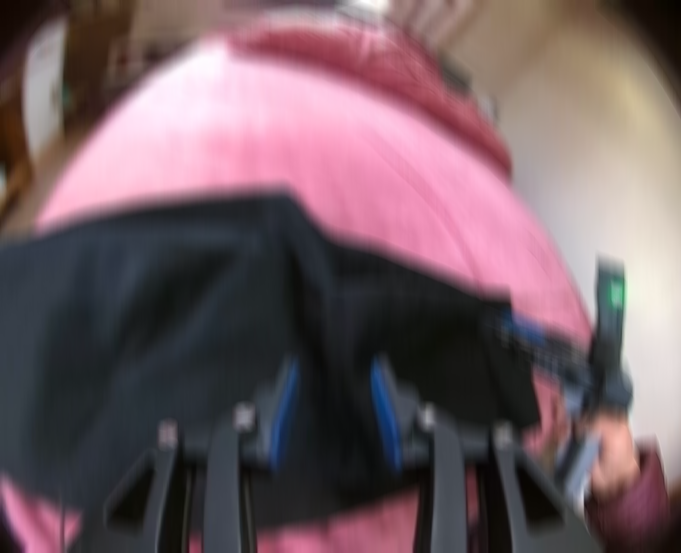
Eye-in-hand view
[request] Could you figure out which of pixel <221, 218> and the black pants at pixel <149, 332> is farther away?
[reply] Pixel <221, 218>.
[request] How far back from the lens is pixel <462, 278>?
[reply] Around 0.317 meters.
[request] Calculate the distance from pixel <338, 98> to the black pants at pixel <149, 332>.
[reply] Around 0.659 meters.
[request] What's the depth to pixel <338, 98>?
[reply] Around 0.521 meters.
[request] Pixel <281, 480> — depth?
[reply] Around 0.129 meters.
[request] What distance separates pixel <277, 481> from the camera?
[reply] Around 0.127 meters.
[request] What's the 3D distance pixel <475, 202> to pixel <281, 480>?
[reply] Around 0.639 meters.
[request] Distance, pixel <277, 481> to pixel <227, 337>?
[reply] Around 0.097 meters.
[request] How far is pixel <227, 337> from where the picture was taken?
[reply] Around 0.154 meters.
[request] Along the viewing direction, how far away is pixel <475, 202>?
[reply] Around 0.530 meters.
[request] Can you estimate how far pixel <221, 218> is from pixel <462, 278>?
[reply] Around 0.292 meters.
